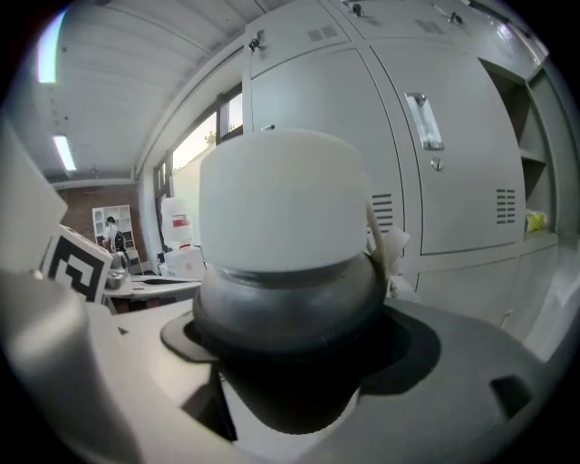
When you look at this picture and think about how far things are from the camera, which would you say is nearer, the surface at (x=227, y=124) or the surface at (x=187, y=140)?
surface at (x=227, y=124)
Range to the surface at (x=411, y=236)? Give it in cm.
17.6
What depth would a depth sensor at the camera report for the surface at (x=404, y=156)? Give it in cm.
16.0
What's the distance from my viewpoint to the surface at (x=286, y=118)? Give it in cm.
22.5
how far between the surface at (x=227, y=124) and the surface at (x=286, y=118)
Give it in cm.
148.2
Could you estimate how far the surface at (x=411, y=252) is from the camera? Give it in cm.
17.9
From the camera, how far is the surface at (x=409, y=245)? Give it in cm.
18.0
